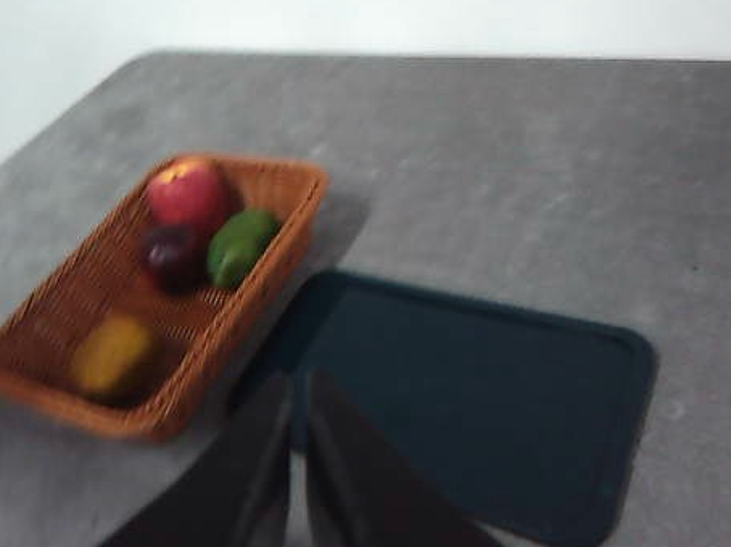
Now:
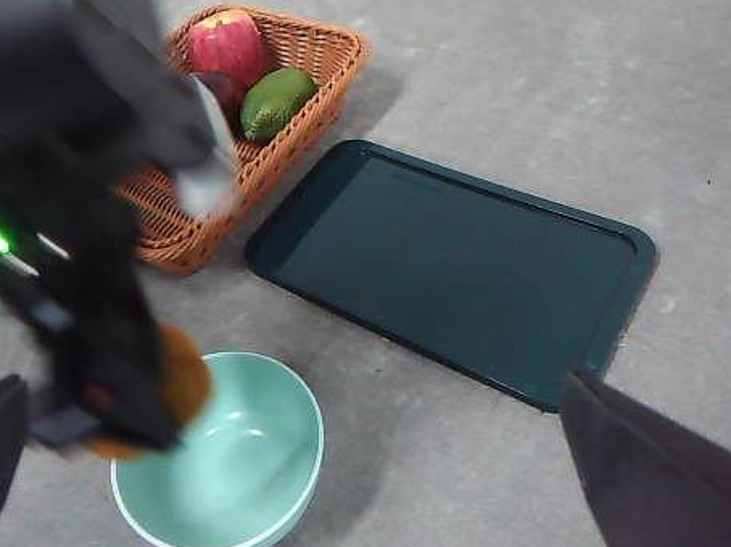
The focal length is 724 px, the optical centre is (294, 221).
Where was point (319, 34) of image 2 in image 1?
[277, 171]
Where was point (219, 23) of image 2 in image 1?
[177, 174]
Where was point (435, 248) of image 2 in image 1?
[423, 378]
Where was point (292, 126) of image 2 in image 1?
[259, 268]
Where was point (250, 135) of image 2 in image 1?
[218, 284]
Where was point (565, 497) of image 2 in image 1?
out of view
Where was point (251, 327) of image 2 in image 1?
hidden
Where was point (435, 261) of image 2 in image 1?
[425, 393]
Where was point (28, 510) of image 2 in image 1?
out of view
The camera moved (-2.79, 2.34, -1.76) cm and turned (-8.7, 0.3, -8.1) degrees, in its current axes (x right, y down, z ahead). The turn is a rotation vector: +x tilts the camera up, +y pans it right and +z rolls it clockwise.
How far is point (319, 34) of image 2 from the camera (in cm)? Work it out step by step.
Same point in image 1: (277, 171)
Lens distortion: small
Corrected for the turn = (277, 171) rotated by (8.7, -0.3, 8.1) degrees = (288, 57)
Shift in x = 288 - 319 = -31 px
Pixels from centre = 288 - 294 = -6 px
Depth = (focal length * move right - pixels from centre * move ahead) / shift = (724 * (-2.79) - (-6) * (-1.76)) / (-31) = (-2019.96 - 10.56) / (-31) = -2030.52 / (-31) = 65.5 cm
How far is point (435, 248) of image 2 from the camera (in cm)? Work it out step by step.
Same point in image 1: (423, 378)
Lens distortion: small
Corrected for the turn = (423, 378) rotated by (8.7, -0.3, 8.1) degrees = (401, 282)
Shift in x = 401 - 435 = -34 px
Pixels from centre = 401 - 294 = 107 px
Depth = (focal length * move right - pixels from centre * move ahead) / shift = (724 * (-2.79) - 107 * (-1.76)) / (-34) = (-2019.96 - (-188.32)) / (-34) = -1831.64 / (-34) = 53.9 cm
